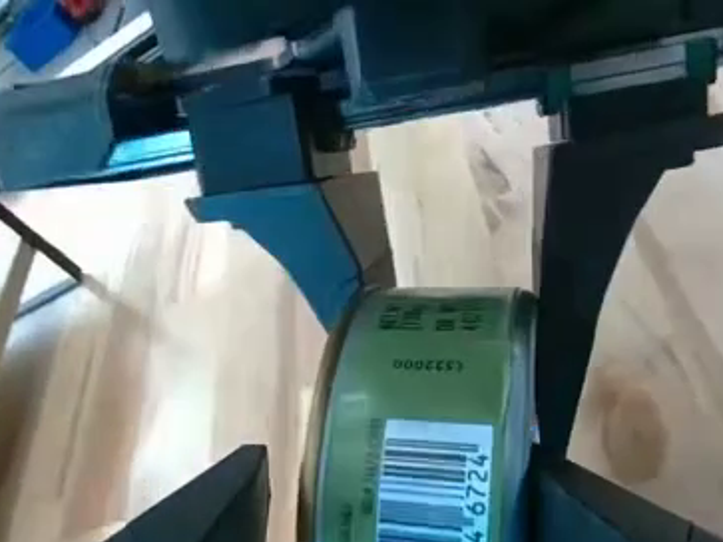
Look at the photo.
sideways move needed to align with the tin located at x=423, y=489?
0.2 centimetres to the right
